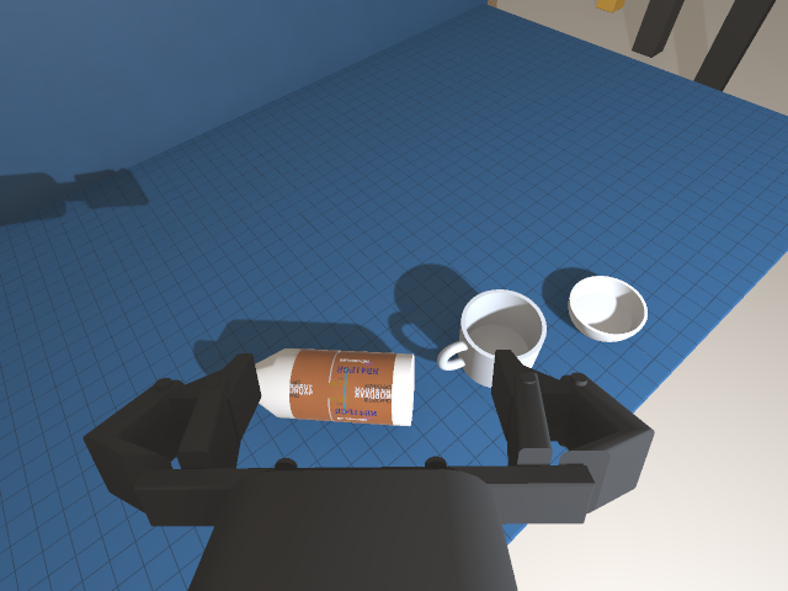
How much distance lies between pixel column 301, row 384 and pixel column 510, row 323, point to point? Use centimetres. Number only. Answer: 22.6
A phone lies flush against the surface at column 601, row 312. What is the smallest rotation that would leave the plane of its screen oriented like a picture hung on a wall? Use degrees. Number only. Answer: 90
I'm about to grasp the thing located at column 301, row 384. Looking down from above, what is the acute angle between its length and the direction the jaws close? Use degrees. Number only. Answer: 5
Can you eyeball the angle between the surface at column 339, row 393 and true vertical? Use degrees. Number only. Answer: 56
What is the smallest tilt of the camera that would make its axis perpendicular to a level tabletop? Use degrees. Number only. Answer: 35
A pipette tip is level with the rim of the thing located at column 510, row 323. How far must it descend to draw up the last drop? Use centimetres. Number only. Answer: 6.0
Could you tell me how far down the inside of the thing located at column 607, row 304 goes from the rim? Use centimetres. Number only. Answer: 2.0
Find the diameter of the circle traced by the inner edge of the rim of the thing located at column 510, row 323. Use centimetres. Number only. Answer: 7.0
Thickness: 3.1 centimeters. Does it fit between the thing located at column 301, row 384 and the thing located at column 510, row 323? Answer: no
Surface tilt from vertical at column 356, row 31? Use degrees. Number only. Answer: 0
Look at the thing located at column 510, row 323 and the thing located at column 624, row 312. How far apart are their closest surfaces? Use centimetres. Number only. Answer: 5.0
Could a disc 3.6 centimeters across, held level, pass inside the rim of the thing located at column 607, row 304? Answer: yes
